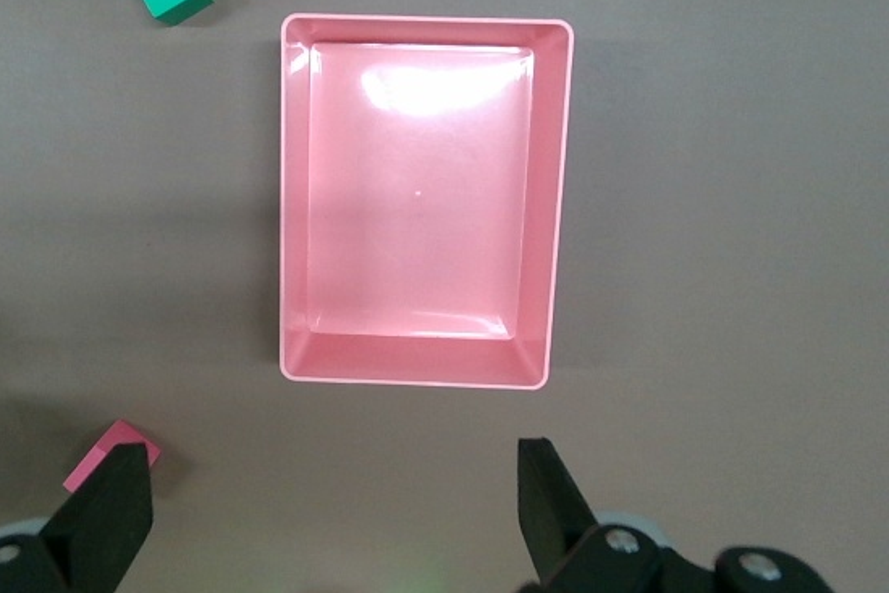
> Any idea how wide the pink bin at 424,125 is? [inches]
Somewhere near 9.7 in.
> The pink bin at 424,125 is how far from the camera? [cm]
Estimated at 62.0 cm.
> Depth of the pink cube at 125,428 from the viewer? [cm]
Looks like 67.7 cm.
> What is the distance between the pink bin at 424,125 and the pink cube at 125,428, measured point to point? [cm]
Looks like 45.7 cm.
